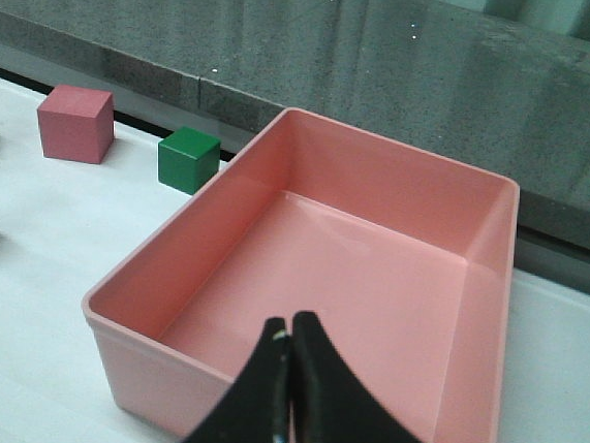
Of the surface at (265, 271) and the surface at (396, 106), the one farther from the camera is the surface at (396, 106).
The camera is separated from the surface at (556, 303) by 20 inches.
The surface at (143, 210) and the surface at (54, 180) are 4 inches apart.
